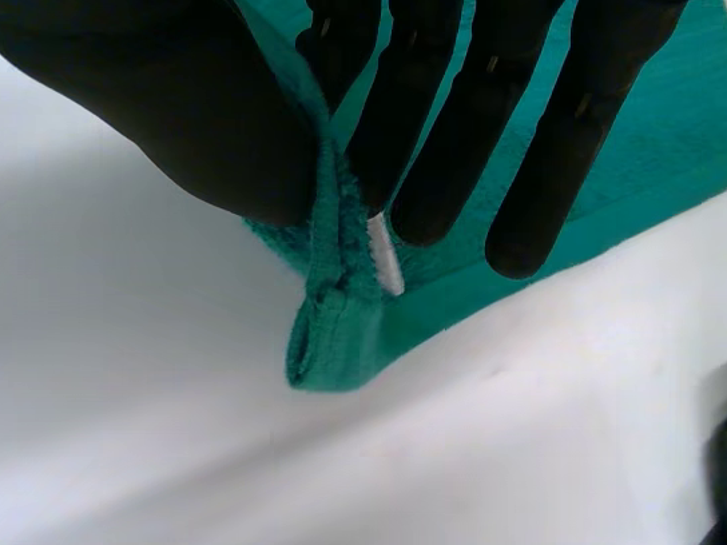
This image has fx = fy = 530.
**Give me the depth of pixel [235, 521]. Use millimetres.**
177

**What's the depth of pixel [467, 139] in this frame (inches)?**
5.1

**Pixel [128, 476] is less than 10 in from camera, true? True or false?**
True.

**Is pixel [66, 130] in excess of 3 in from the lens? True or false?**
True.

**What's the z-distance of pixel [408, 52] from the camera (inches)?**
5.1

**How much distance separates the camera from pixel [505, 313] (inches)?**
9.0

